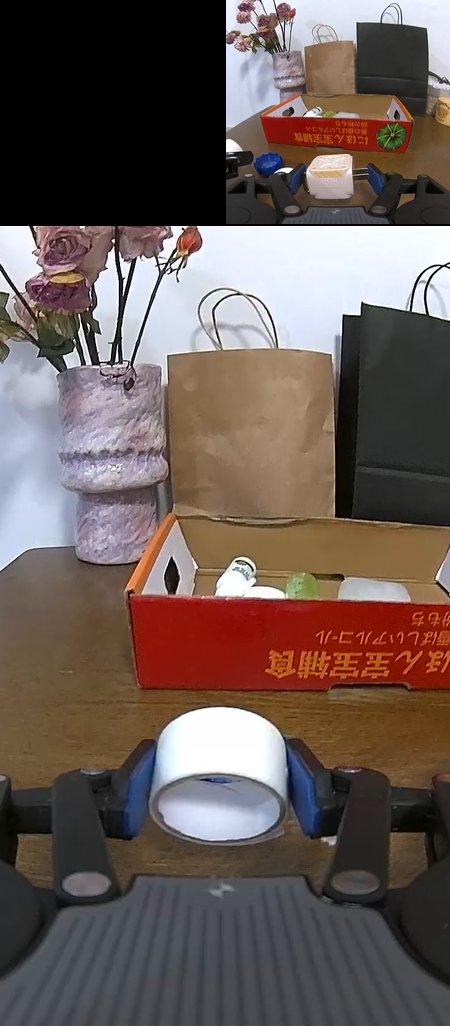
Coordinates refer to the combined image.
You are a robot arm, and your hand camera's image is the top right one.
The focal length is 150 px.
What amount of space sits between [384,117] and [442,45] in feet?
1.441

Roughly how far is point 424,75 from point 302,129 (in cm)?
43.1

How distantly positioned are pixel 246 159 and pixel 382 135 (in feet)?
0.753

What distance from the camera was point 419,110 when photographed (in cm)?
47.5

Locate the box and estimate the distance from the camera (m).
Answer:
(336, 135), 0.286 m

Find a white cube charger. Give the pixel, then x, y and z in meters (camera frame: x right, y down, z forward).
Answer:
[331,176], at (-0.006, 0.051, 0.110)

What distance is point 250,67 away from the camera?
691mm

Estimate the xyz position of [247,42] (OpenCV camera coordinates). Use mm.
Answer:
(-338, -278, 439)

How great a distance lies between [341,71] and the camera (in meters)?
0.542

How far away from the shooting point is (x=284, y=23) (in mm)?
438

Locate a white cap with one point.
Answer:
(283, 170)

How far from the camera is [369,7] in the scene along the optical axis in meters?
0.497

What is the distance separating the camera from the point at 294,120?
11.48 inches

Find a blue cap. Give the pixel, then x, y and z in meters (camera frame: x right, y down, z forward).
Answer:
[268,163], at (-0.125, 0.089, 0.233)

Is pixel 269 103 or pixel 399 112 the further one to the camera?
pixel 269 103

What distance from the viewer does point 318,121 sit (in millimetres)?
282

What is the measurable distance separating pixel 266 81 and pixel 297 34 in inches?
11.36

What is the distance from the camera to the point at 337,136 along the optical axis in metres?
0.286

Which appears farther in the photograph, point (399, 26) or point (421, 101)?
point (421, 101)

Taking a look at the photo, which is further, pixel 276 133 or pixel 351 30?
pixel 351 30

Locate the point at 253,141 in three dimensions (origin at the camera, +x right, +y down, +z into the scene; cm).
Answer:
(-22.6, 7.2, 34.2)
